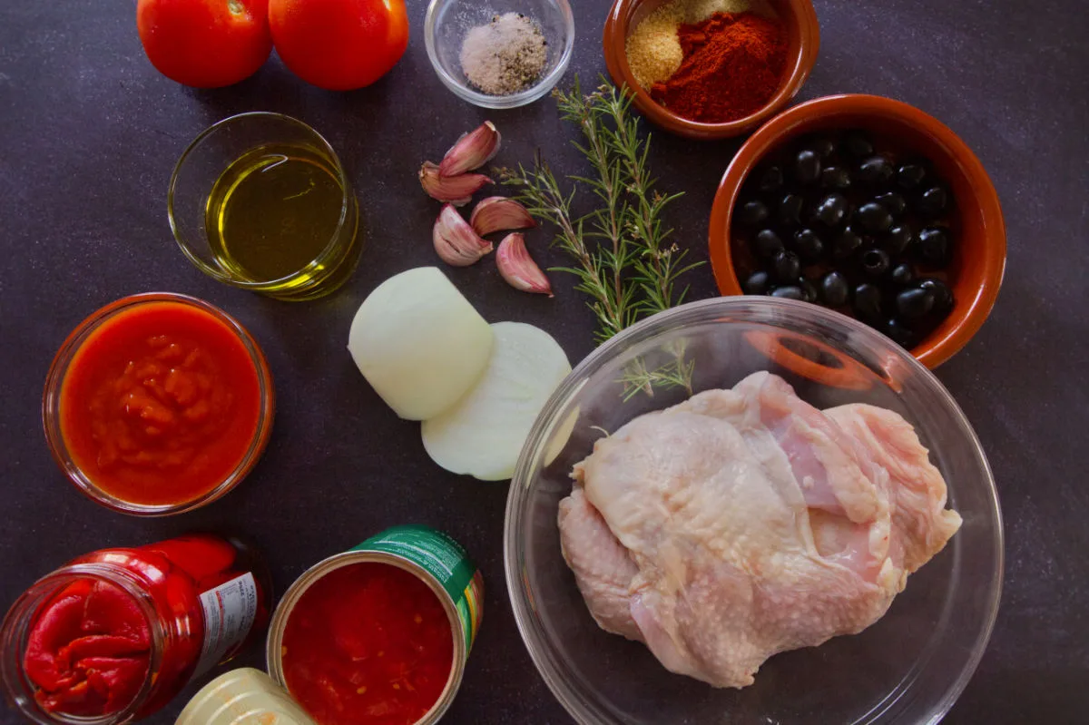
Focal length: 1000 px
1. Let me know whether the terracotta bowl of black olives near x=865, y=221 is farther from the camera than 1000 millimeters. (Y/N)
N.
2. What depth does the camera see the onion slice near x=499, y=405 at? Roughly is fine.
502 millimeters.
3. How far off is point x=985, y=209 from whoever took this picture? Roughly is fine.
462 millimeters.
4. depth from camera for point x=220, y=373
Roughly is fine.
472 millimeters.
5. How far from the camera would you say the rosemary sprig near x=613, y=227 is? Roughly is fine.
492 millimeters.
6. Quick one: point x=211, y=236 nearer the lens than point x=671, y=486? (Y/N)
N.
